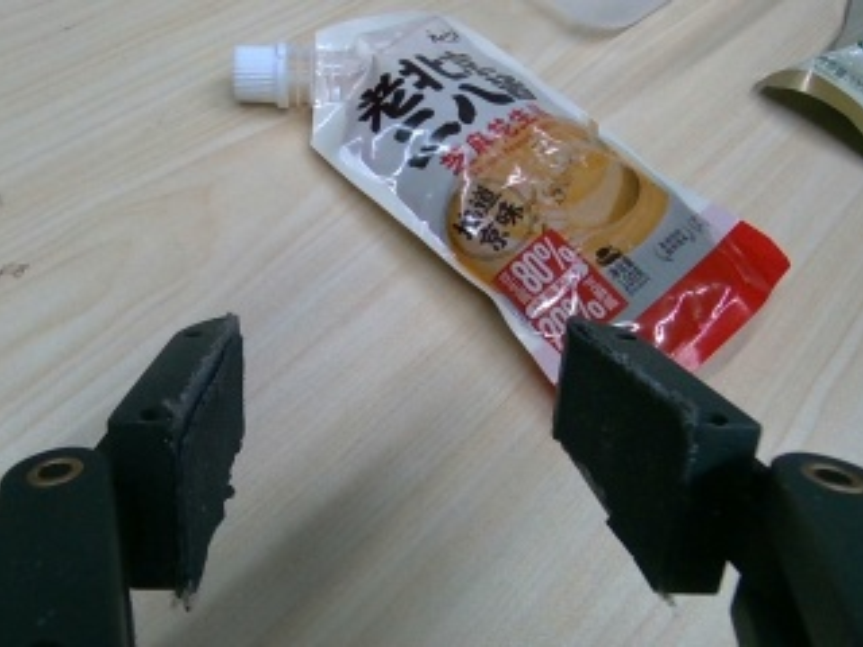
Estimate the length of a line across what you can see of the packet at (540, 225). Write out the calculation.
Real size ≈ 16.1 cm
Edges: (282, 43), (716, 349)
Size in the image = √((716 − 282)² + (349 − 43)²) = 531 px
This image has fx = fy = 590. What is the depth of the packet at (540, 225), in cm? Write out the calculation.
Distance = focal length × real size / size in the image = 590 × 16.1 / 531 = 17.9 cm
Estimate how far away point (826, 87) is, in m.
0.214
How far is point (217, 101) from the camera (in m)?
0.202
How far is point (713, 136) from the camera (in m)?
0.215
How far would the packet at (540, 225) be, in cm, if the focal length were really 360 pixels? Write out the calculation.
Distance = focal length × real size / size in the image = 360 × 16.1 / 531 = 10.9 cm
